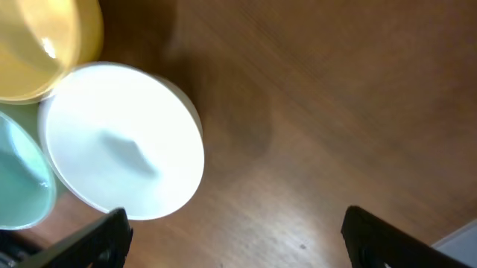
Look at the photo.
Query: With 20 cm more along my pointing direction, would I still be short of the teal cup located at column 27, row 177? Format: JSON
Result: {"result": false}
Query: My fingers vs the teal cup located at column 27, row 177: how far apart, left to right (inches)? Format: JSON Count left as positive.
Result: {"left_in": 8.4}
